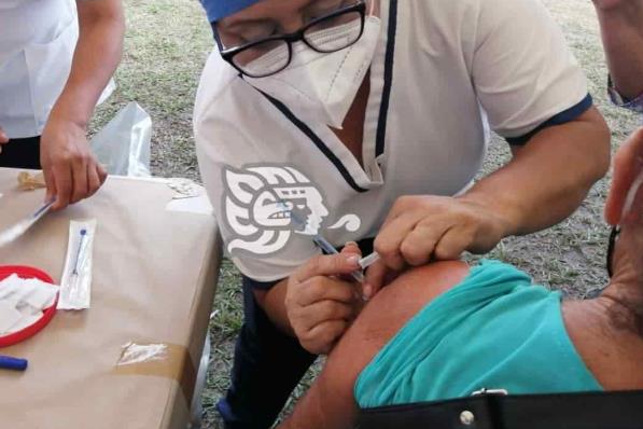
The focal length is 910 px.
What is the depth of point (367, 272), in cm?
81.0
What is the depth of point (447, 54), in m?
0.910
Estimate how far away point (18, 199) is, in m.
0.969
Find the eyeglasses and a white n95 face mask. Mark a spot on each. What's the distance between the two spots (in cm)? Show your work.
Eyeglasses: at (310, 35), depth ≈ 83.8 cm
White n95 face mask: at (322, 74), depth ≈ 86.8 cm
Offset across the image ≈ 3.5 cm
Depth offset = 86.8 − 83.8 = 3.0 cm
Total distance = √(offset across the image² + depth offset²) = √(3.5² + 3.0²) = 4.6 cm
